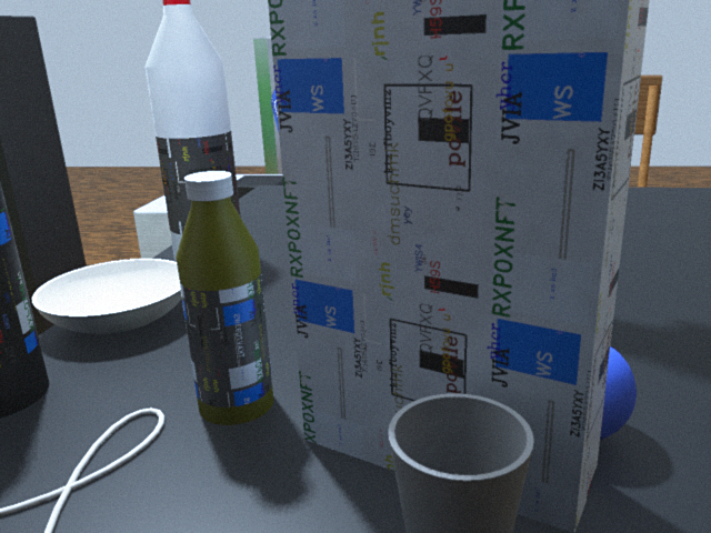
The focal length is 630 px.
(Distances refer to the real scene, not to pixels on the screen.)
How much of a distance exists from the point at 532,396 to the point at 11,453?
346mm

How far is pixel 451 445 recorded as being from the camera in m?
0.334

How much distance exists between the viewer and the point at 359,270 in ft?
1.163

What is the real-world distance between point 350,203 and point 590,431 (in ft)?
0.578

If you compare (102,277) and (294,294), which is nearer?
(294,294)

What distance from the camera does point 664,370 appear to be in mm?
491

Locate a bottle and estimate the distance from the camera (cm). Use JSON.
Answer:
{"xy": [223, 305], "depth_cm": 41.4}

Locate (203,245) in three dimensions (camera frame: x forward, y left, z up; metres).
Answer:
(0.404, 0.098, 0.013)

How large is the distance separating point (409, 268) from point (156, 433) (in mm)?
225

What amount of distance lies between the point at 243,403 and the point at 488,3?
0.304 meters

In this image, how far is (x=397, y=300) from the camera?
0.348 metres

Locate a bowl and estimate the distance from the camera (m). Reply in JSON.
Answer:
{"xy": [110, 295], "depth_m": 0.662}

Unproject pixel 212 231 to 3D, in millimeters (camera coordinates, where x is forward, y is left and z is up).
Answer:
(405, 92, 23)

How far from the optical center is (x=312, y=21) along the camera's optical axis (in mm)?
319

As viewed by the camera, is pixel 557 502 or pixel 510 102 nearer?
pixel 510 102

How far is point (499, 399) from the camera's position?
13.14 inches

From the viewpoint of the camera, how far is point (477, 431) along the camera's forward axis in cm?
32.9

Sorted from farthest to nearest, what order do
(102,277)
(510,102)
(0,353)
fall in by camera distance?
(102,277) > (0,353) > (510,102)

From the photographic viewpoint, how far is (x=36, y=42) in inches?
78.83
